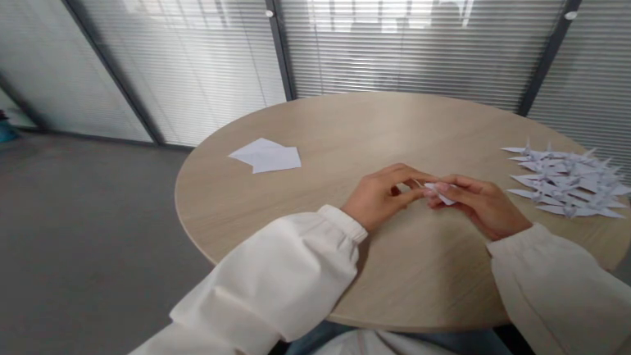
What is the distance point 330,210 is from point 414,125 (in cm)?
43.4

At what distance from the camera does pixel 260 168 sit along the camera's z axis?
0.525m

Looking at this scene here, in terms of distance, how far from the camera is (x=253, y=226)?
1.363ft

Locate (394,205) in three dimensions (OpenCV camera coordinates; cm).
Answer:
(9.2, 4.3, 30.9)

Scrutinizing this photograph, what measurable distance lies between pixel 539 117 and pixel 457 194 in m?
1.039

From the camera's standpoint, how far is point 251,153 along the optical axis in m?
0.565

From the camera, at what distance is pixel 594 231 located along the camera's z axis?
0.322 m

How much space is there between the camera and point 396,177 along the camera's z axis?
301 millimetres

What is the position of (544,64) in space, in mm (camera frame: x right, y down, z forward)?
(874, -563, 778)

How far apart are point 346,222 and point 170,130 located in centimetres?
230.8

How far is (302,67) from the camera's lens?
1.200 metres

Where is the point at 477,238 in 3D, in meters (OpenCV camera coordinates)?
(0.210, 0.106, 0.335)

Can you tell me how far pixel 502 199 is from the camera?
277 millimetres

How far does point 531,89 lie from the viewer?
0.870 m

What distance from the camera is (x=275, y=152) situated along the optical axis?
565mm
